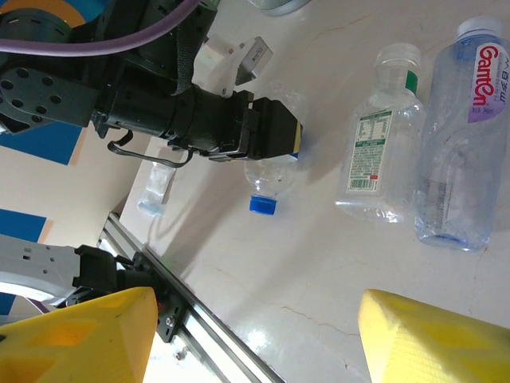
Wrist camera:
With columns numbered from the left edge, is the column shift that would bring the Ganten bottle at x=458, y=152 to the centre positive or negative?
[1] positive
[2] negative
2

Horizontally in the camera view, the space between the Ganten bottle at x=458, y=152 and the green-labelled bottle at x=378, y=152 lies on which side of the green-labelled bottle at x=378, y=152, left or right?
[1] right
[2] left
1

